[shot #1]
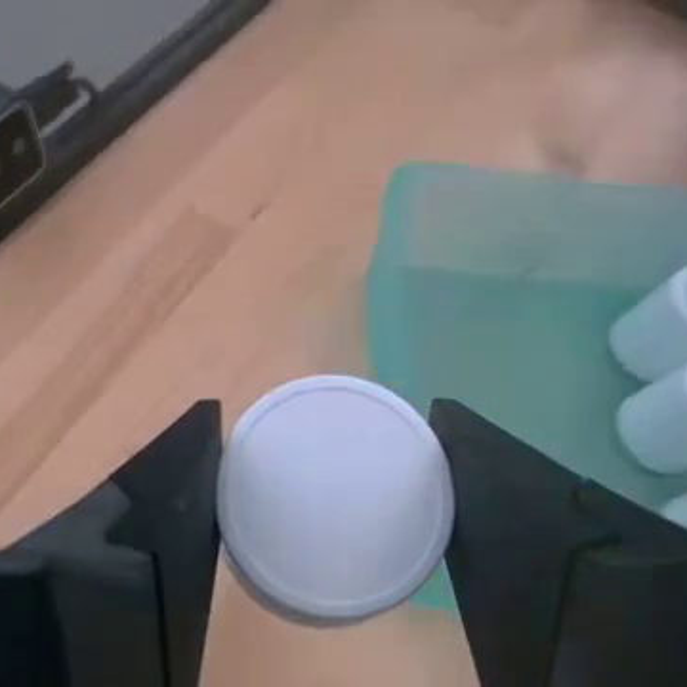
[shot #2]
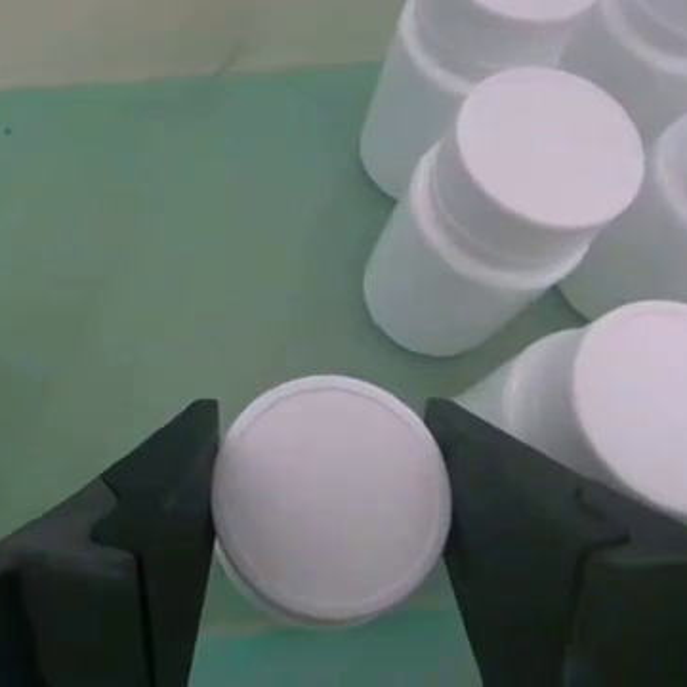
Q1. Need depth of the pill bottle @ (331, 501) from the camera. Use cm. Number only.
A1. 9.2

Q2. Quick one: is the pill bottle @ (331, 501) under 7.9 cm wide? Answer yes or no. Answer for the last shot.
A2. yes

